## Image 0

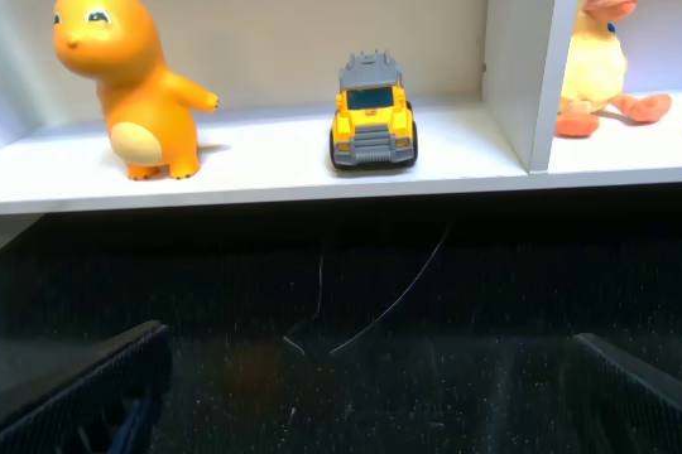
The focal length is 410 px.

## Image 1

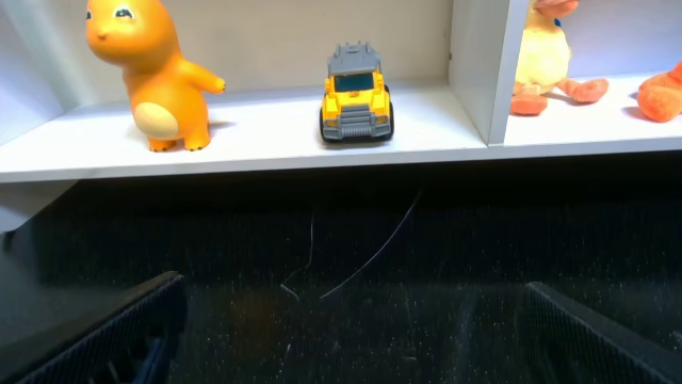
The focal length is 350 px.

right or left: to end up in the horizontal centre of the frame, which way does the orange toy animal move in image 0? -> right
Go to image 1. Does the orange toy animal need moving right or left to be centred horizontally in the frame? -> left
